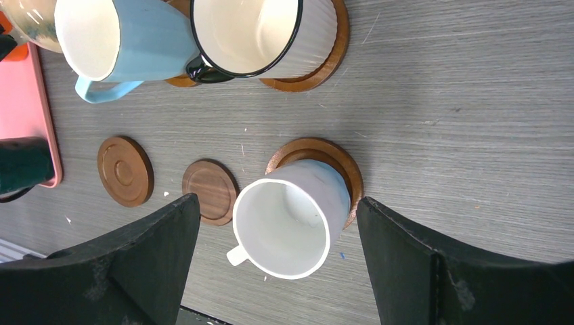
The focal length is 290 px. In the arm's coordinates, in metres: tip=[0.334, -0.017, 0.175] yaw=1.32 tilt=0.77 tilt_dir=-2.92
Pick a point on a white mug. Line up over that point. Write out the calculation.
White mug: pixel (266, 38)
Where the gripper would land: (343, 153)
Offset right in the picture ≈ -0.078 m
Offset up in the picture ≈ 0.111 m
Picture right, in the arm's axes = (cos(yaw), sin(yaw)) = (cos(1.32), sin(1.32)) = (0.248, 0.969)
Picture up, in the arm's axes = (-sin(yaw), cos(yaw)) = (-0.969, 0.248)
Move = offset right × picture right + offset up × picture up = -0.078 × (0.248, 0.969) + 0.111 × (-0.969, 0.248) = (-0.127, -0.048) m
New position = tip + move = (0.334, -0.017) + (-0.127, -0.048) = (0.207, -0.065) m
Length of the move = √((-0.127)² + (-0.048)²) = 0.136 m
Lined up already (within 0.02 m)? 0.136 ≥ 0.02, so no
